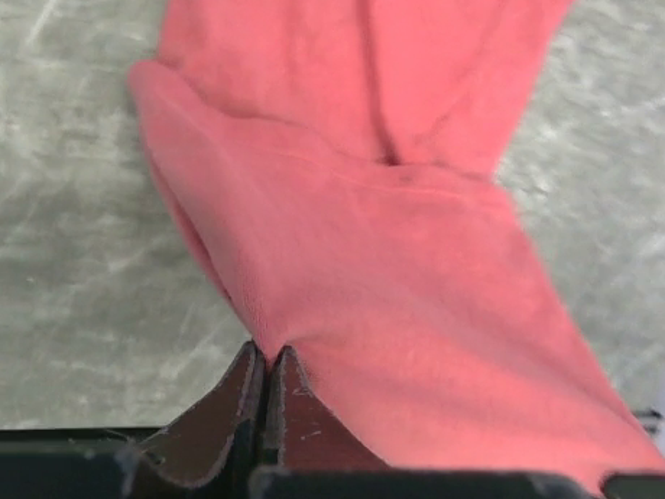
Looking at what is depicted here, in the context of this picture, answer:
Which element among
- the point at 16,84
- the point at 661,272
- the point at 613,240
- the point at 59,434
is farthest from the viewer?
the point at 661,272

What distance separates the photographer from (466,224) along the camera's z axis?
396mm

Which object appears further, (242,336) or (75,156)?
(242,336)

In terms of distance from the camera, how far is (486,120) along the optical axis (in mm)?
403

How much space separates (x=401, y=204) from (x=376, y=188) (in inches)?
0.84

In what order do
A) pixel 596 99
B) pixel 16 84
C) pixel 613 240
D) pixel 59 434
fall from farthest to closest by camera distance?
pixel 613 240 → pixel 596 99 → pixel 59 434 → pixel 16 84

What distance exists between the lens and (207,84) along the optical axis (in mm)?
289

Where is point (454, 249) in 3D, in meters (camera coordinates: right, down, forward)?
(0.082, 0.001, 0.391)

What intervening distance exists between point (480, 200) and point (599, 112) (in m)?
0.168

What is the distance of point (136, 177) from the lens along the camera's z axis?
0.282 m

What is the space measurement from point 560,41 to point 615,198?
17.4 centimetres

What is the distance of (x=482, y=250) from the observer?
1.323 ft

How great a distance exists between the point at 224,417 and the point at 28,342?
0.734ft

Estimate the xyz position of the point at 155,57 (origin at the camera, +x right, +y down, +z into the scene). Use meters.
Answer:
(-0.086, -0.093, 0.274)

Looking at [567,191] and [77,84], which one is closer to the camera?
[77,84]

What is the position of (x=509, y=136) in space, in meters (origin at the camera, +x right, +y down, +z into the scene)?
(0.126, -0.080, 0.421)

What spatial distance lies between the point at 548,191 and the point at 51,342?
39.1 centimetres

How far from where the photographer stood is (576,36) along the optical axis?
0.451m

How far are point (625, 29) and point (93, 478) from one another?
0.551 m

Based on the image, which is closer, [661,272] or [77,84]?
[77,84]

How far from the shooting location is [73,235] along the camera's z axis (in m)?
0.270

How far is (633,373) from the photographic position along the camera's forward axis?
66.1cm

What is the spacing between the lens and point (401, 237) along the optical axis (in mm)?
368
